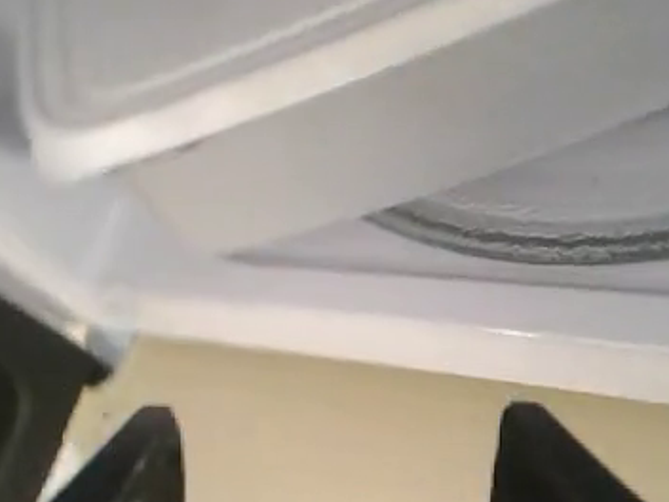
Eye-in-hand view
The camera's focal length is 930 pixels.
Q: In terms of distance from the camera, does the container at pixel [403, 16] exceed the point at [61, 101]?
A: No
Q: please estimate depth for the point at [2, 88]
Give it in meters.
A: Roughly 0.268 m
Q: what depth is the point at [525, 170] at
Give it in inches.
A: Roughly 9.6 in
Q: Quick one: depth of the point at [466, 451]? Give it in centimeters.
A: Roughly 26.6 cm
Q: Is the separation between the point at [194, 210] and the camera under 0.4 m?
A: Yes
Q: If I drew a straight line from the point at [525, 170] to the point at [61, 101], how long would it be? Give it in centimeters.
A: Roughly 11.7 cm
